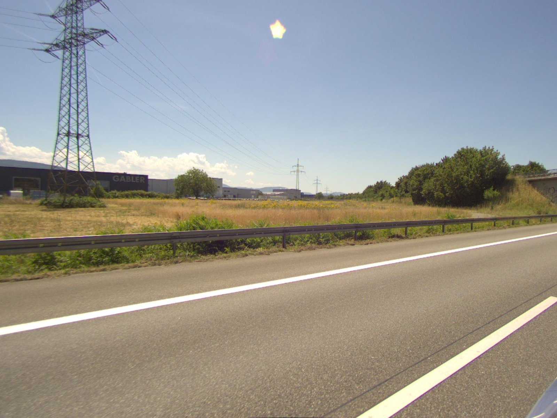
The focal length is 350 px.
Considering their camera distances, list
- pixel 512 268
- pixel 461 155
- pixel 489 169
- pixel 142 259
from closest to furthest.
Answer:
pixel 512 268, pixel 142 259, pixel 489 169, pixel 461 155

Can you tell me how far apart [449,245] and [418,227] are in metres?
8.95

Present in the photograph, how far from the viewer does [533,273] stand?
291 inches

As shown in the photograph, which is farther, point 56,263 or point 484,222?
point 484,222

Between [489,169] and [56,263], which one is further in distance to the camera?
[489,169]

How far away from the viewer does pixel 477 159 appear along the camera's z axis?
64755 mm

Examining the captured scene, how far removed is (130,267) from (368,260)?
5944mm

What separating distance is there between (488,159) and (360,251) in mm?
64753

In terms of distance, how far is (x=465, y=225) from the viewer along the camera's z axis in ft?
71.6

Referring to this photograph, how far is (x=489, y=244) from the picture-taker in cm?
1270

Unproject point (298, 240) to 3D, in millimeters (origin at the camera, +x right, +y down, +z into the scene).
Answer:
(849, 1275, 14718)

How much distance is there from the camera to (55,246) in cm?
790

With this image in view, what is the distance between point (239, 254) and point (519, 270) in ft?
23.1

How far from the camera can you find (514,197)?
195 feet

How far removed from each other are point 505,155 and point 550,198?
37.3ft

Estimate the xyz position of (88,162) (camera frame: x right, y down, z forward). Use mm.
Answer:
(-29148, -6925, 54228)

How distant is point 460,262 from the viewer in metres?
8.76

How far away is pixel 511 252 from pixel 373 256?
15.4ft

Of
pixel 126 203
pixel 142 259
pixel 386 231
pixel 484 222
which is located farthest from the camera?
pixel 126 203

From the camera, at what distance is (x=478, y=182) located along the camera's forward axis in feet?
204

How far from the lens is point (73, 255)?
10320 millimetres

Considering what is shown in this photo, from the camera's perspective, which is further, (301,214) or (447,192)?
(447,192)

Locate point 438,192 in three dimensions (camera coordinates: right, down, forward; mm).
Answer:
(30204, -2982, 63901)
